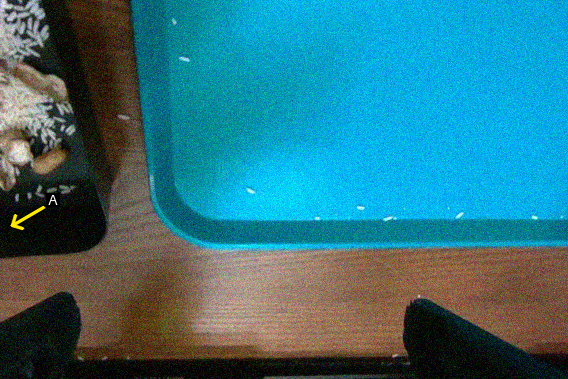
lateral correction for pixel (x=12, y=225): left
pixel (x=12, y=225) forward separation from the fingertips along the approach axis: 0.120 metres
